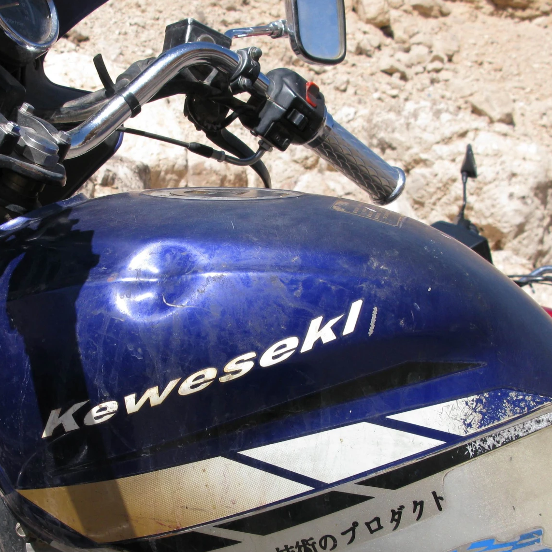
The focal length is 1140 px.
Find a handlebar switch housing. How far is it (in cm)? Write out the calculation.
Pixel: (288, 110)
Endpoints: (271, 143), (306, 79)
Size in pixels = sqrt((306 - 271)^2 + (143 - 79)^2) = 73 px
Real size: about 6.8 cm
Distance = focal length * real size / size in pixels = 1140 * 6.8 / 73 = 106.2 cm
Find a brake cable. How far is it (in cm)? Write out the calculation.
Pixel: (202, 148)
Endpoints: (119, 130), (257, 160)
Size in pixels = sqrt((257 - 119)^2 + (160 - 130)^2) = 141 px
Real size: about 14.0 cm
Distance = focal length * real size / size in pixels = 1140 * 14.0 / 141 = 113.2 cm
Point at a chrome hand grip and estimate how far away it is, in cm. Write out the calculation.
Pixel: (357, 161)
Endpoints: (318, 131), (399, 195)
Size in pixels = sqrt((399 - 318)^2 + (195 - 131)^2) = 103 px
Real size: about 10.4 cm
Distance = focal length * real size / size in pixels = 1140 * 10.4 / 103 = 115.1 cm
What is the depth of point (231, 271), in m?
0.85
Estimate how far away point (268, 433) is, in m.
0.85
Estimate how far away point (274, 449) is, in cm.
84.8
